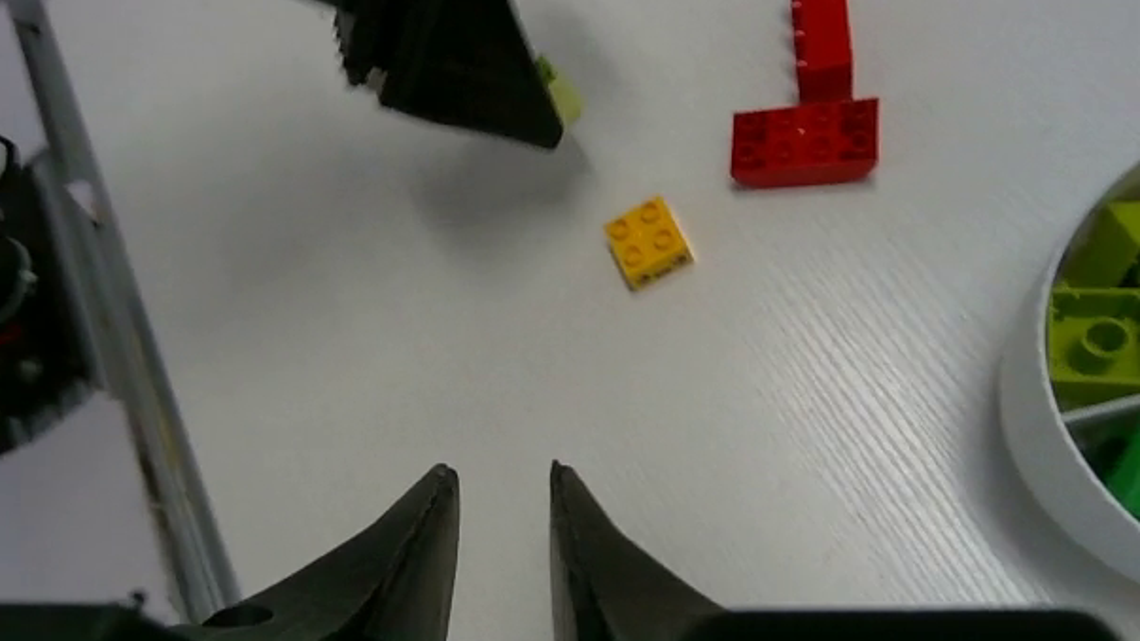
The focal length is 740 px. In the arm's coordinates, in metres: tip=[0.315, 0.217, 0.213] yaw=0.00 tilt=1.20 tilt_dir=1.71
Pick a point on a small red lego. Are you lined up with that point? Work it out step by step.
Small red lego: pixel (813, 142)
Going straight down, the gripper lands at: (670, 558)
Error right in the picture ≈ 0.077 m
Error up in the picture ≈ 0.179 m
Picture right, in the arm's axes = (cos(yaw), sin(yaw)) = (cos(0.00), sin(0.00)) = (1.000, 0.000)
Picture up, in the arm's axes = (-sin(yaw), cos(yaw)) = (0.000, 1.000)
Move = error right · picture right + error up · picture up = 0.077 · (1.000, 0.000) + 0.179 · (0.000, 1.000) = (0.077, 0.179) m
Target = tip + move = (0.315, 0.217) + (0.077, 0.179) = (0.392, 0.396) m
Distance to move = √(0.077² + 0.179²) = 0.195 m
Lined up (within 0.02 m)? 0.195 ≥ 0.02, so no
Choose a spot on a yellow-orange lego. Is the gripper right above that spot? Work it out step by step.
Yellow-orange lego: pixel (651, 248)
Going straight down, the gripper lands at: (670, 558)
Error right in the picture ≈ 0.001 m
Error up in the picture ≈ 0.142 m
Picture right, in the arm's axes = (cos(yaw), sin(yaw)) = (cos(0.00), sin(0.00)) = (1.000, 0.000)
Picture up, in the arm's axes = (-sin(yaw), cos(yaw)) = (0.000, 1.000)
Move = error right · picture right + error up · picture up = 0.001 · (1.000, 0.000) + 0.142 · (0.000, 1.000) = (0.001, 0.142) m
Target = tip + move = (0.315, 0.217) + (0.001, 0.142) = (0.316, 0.359) m
Distance to move = √(0.001² + 0.142²) = 0.142 m
Lined up (within 0.02 m)? 0.142 ≥ 0.02, so no
